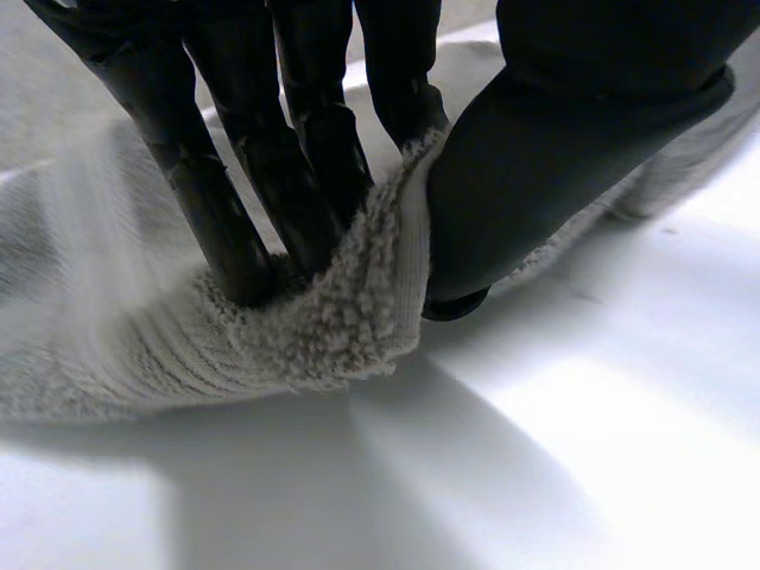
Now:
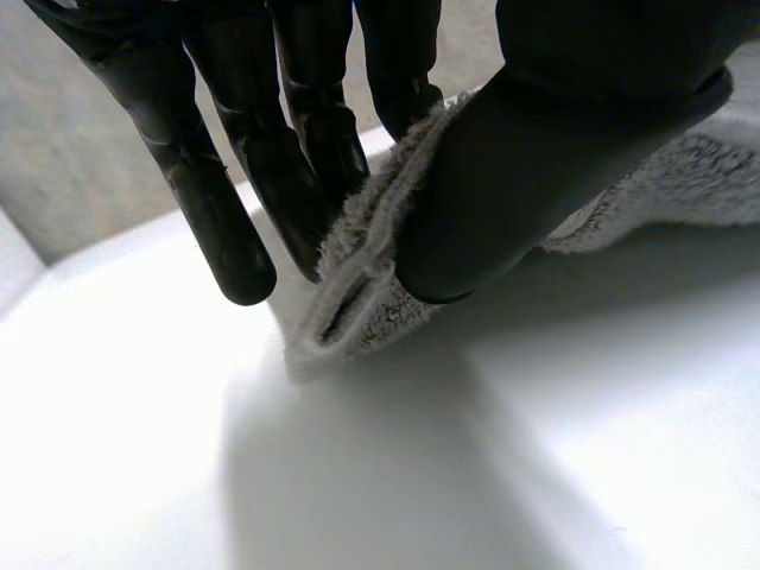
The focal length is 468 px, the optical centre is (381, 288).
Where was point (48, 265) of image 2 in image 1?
out of view
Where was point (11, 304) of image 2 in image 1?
out of view
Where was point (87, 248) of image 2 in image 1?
out of view
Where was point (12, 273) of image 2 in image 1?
out of view
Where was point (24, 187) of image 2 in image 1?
out of view
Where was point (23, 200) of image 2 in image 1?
out of view
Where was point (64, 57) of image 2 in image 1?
out of view
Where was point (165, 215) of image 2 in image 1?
out of view
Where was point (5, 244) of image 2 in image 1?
out of view
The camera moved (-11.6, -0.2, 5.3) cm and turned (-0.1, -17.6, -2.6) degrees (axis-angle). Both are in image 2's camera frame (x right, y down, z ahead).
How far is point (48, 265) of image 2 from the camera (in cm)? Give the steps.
Same point in image 1: out of view, so can't triangulate
Estimated depth ≈ 60.0 cm
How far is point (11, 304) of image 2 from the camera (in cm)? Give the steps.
Same point in image 1: out of view, so can't triangulate
Estimated depth ≈ 50.1 cm
